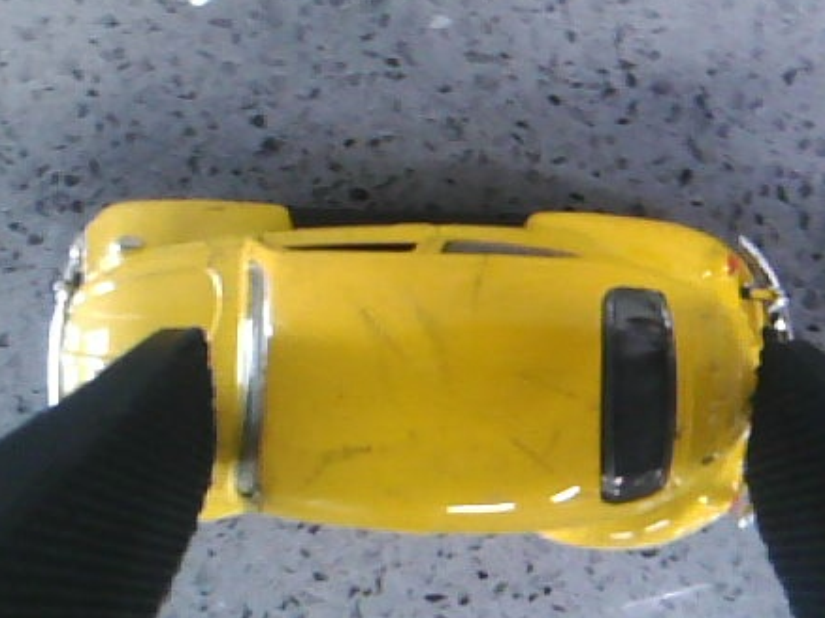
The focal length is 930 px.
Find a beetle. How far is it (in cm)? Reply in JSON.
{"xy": [545, 374], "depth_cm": 11.2}
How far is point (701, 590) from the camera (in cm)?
14.6
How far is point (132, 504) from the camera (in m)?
0.093
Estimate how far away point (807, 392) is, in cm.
10.2
